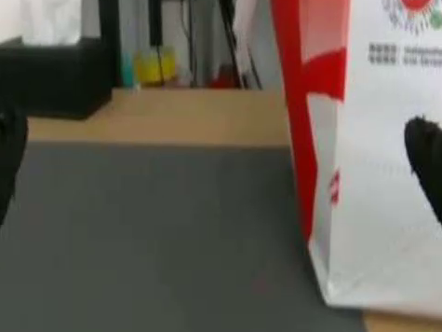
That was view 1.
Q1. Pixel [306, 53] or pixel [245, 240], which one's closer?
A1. Pixel [306, 53], by the look of it.

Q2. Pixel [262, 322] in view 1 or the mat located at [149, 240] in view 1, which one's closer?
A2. Should be pixel [262, 322] in view 1.

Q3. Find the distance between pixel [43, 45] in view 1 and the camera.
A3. 31.6 inches from the camera.

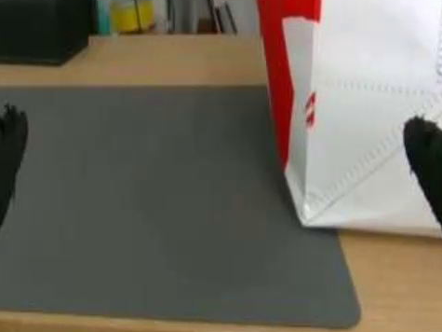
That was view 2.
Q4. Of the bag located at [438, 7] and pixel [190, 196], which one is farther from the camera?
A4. Pixel [190, 196] is further.

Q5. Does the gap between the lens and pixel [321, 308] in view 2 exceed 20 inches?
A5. No

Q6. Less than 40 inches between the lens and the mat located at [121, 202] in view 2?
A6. Yes

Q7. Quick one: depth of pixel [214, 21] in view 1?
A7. The depth is 114.9 inches.

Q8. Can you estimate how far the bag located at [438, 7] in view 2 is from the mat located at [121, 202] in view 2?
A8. Around 11.7 inches, point to point.

